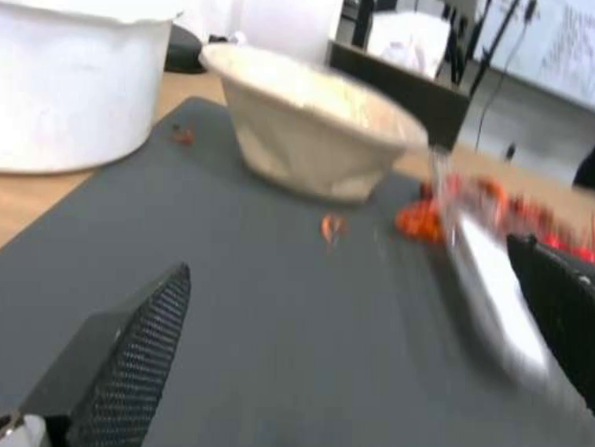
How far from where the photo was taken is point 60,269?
0.209m

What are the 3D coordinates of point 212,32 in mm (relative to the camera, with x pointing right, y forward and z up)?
(-148, 675, 251)

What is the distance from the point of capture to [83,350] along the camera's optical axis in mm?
84

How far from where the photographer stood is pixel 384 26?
61.9 centimetres

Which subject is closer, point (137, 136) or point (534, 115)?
point (137, 136)

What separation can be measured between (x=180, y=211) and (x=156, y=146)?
87 mm

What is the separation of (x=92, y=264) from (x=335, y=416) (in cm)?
14.8

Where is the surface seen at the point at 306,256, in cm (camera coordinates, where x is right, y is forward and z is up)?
(0.7, 28.2, -1.8)

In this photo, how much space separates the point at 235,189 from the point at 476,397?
0.706ft

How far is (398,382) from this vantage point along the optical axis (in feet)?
0.700

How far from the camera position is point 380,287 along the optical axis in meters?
0.276

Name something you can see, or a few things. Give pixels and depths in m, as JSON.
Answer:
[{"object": "small scrap", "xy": [332, 226], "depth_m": 0.324}, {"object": "shallow beige bowl", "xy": [314, 134], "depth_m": 0.301}]

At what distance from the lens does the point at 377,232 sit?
0.340 m

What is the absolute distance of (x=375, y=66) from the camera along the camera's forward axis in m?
0.564

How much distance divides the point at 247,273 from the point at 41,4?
158 mm

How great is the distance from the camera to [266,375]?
0.634 ft

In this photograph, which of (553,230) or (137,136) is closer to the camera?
(137,136)

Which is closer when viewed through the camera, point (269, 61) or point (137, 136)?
point (137, 136)
